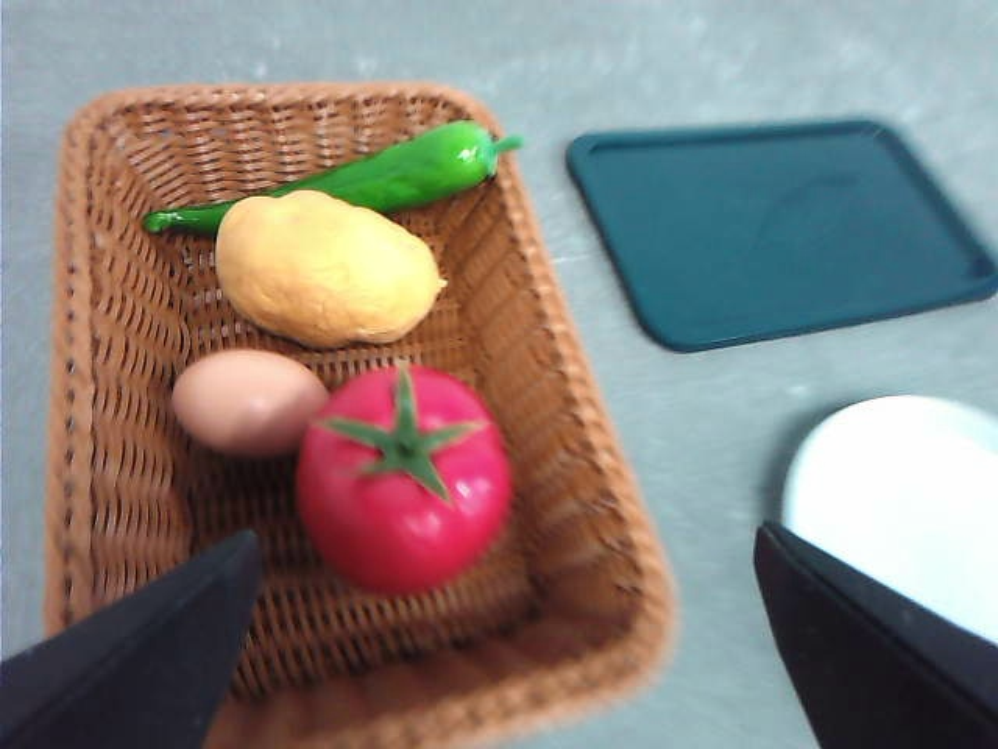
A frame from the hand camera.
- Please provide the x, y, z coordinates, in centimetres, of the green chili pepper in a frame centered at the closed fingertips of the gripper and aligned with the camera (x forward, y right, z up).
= (21.5, -7.3, 12.3)
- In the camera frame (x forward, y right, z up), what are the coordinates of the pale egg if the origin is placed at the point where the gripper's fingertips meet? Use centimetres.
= (15.1, -10.3, 2.0)
